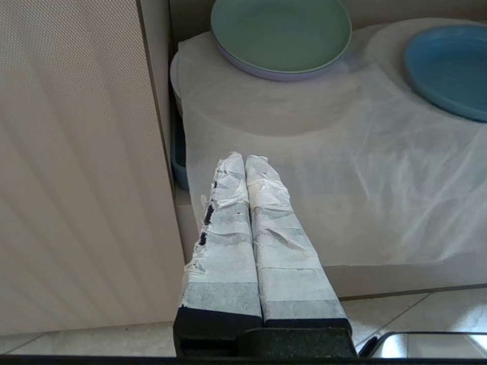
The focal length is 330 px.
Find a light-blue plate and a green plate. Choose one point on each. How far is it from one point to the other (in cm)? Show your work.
Light-blue plate: pixel (474, 70), depth ≈ 44.9 cm
Green plate: pixel (281, 32), depth ≈ 48.4 cm
Offset across the image ≈ 26.6 cm
Depth offset = 48.4 − 44.9 = 3.5 cm
Total distance = √(offset across the image² + depth offset²) = √(26.6² + 3.5²) = 26.8 cm
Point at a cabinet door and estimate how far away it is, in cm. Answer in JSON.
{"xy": [18, 152], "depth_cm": 27.4}
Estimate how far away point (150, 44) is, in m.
0.242
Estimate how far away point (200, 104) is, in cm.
38.2
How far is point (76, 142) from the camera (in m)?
0.271
